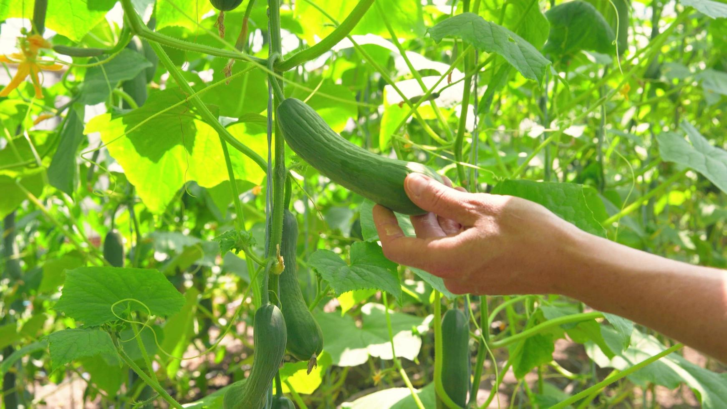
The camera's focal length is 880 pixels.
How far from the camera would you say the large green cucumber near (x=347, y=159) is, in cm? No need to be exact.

Around 67 cm

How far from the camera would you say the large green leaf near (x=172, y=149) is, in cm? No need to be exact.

Around 96 cm

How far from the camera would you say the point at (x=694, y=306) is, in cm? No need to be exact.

Around 62 cm

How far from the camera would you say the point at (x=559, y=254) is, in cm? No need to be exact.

Around 64 cm

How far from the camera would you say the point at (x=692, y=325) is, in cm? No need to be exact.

Around 61 cm

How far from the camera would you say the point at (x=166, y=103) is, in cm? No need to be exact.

Around 85 cm

